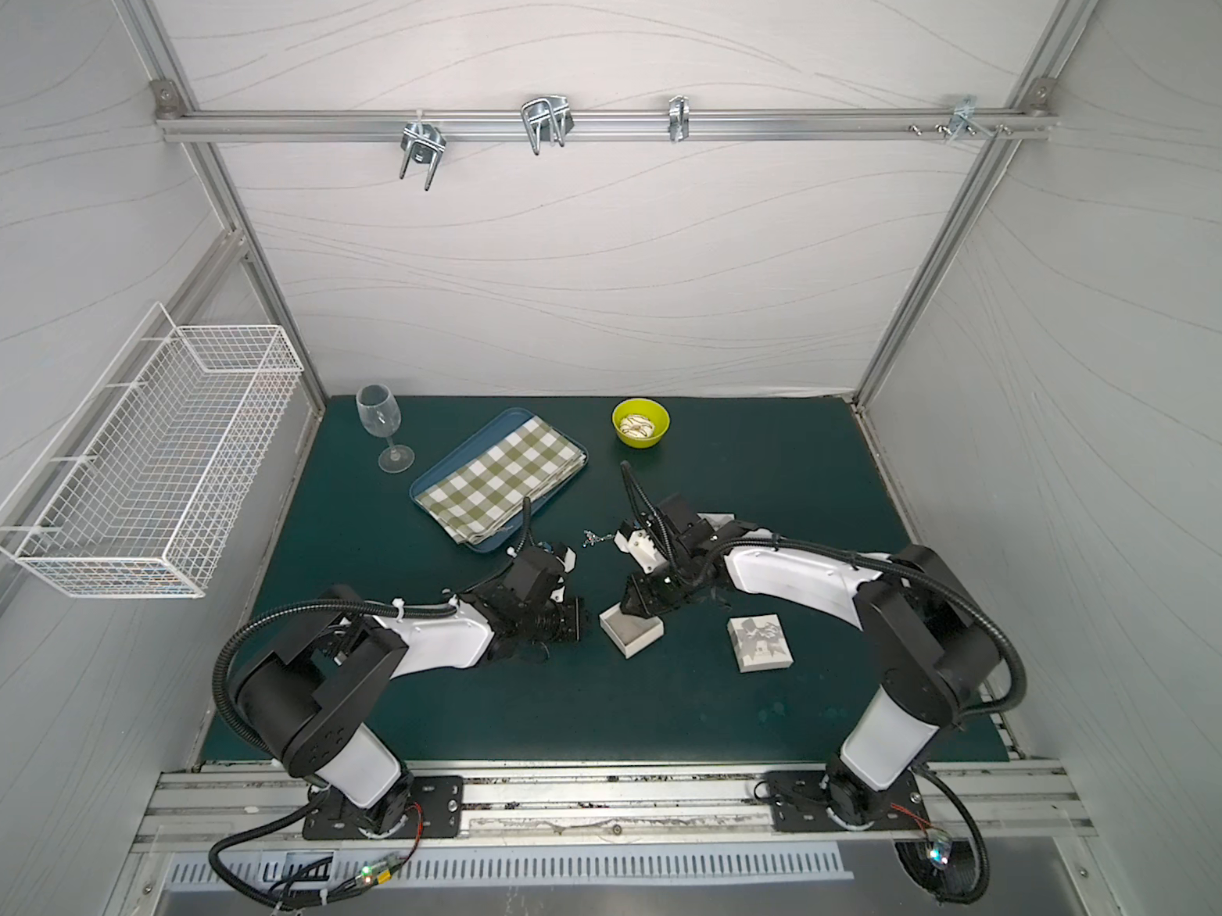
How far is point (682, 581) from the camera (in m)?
0.77
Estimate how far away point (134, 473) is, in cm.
70.0
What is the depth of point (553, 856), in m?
0.72
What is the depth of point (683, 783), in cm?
78.2
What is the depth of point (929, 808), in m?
0.76
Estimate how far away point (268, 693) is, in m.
0.46
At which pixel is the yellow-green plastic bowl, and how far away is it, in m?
(657, 413), 1.162 m
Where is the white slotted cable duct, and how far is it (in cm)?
(285, 871), 73.1 cm
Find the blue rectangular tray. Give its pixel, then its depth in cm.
(471, 451), 114.1 cm
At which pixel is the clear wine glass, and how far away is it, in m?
(378, 409), 0.997 m
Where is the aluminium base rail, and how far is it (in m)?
(187, 810), 0.764 m
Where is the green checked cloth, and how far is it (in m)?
(489, 492), 1.077 m
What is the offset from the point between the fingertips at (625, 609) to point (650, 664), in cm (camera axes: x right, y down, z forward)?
3.6, 7.9, -2.5
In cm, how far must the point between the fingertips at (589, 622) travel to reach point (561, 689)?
10.8
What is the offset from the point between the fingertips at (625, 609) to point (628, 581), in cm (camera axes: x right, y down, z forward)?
-0.4, -6.6, -9.3
